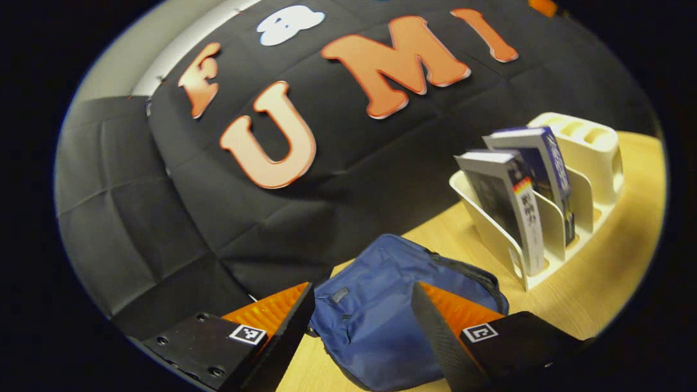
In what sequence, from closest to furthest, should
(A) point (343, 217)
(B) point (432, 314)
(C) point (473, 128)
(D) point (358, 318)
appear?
(B) point (432, 314) → (D) point (358, 318) → (C) point (473, 128) → (A) point (343, 217)

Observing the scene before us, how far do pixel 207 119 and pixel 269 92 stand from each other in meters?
0.292

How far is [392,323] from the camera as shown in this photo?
28.2cm

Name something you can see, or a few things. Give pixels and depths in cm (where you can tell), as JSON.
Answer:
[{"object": "blue schoolbag", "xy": [384, 314], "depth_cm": 30.8}, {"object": "white bookshelf", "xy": [580, 211]}, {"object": "wooden table", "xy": [615, 275]}]

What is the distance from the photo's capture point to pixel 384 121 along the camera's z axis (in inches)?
20.30

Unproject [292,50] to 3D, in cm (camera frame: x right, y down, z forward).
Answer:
(-18.6, -52.3, 48.0)

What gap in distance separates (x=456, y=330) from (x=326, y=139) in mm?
565

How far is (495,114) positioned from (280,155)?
67.8cm

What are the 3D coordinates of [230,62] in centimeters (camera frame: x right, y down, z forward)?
(-44.8, -55.5, 50.8)

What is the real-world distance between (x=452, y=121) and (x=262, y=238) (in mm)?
760

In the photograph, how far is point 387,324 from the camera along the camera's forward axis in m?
0.284

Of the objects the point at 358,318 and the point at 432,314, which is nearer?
the point at 432,314

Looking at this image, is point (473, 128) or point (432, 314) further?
point (473, 128)

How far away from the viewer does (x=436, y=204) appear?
60.7 cm

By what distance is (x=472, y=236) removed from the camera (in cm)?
45.0

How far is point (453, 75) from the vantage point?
0.425 m

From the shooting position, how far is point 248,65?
50.7 cm

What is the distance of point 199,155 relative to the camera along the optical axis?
2.043 ft
